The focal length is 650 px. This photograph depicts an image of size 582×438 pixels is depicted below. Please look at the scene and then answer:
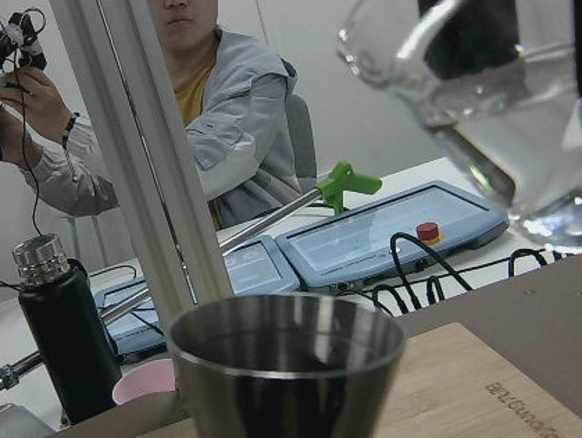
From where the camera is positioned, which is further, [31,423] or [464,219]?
[464,219]

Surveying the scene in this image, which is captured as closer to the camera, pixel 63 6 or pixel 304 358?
pixel 304 358

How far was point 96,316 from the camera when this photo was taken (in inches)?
26.08

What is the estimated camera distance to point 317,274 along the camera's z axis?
87.2 cm

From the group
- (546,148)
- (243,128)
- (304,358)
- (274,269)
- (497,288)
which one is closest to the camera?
(546,148)

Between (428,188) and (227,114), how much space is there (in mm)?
396

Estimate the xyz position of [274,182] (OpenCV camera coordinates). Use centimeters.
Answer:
(-3.4, -7.2, 129.3)

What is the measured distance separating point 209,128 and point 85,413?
65.5 centimetres

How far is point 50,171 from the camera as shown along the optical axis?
121.9cm

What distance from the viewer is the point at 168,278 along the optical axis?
1.596 feet

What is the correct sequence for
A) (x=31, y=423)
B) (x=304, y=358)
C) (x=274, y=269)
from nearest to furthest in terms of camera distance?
(x=304, y=358) → (x=31, y=423) → (x=274, y=269)

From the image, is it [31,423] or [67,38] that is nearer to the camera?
[67,38]

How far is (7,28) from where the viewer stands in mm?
1027

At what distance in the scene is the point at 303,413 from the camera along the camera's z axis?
138 millimetres

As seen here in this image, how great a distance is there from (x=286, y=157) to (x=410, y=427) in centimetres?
95.8

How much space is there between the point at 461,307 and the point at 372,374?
44.4 centimetres

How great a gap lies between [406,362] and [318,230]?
55.4 centimetres

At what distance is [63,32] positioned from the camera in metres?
0.426

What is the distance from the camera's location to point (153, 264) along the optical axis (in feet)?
1.578

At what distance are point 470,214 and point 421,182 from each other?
251mm

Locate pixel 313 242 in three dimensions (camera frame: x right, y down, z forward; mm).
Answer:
(33, 36, 984)

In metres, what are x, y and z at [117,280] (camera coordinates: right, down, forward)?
(-0.299, 0.105, 1.091)

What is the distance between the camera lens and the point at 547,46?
119mm
